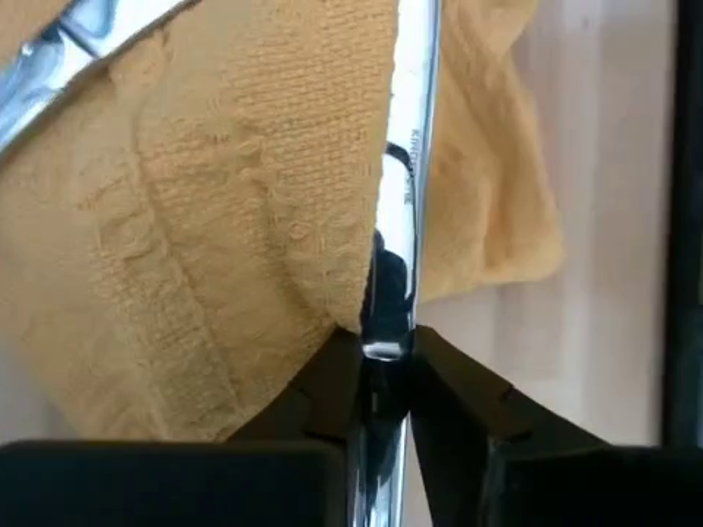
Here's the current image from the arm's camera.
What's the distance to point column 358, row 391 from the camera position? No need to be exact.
8 cm
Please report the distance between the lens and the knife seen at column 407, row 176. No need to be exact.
10 cm
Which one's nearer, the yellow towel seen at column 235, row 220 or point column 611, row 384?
the yellow towel seen at column 235, row 220
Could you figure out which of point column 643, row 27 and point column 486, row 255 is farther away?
point column 643, row 27
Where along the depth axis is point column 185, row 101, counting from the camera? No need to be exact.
10 cm
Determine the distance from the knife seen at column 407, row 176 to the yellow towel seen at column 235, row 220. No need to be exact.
4 cm
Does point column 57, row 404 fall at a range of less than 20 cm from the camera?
yes
